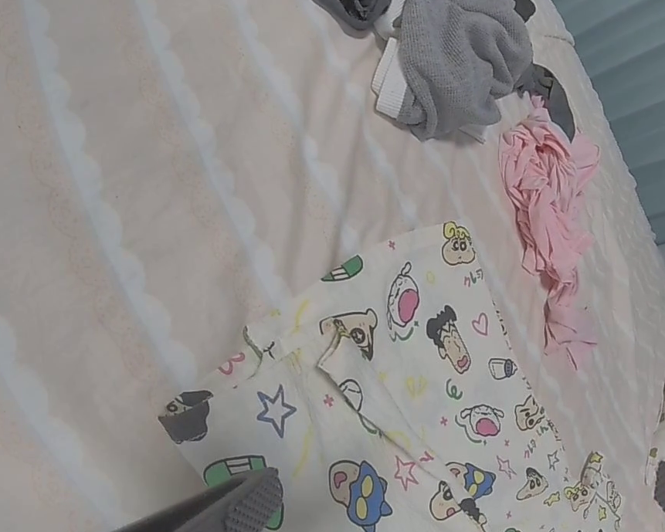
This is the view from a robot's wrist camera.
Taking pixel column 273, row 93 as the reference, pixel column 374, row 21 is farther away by 61 millimeters.
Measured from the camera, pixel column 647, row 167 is 1148 millimeters away.
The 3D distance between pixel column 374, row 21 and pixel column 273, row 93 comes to 150 millimeters.
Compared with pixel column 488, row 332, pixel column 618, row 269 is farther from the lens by 279 millimeters.
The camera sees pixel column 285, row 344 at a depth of 259 millimeters.
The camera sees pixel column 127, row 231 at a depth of 230 millimeters.
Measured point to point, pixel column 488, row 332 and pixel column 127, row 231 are 317 millimeters apart.
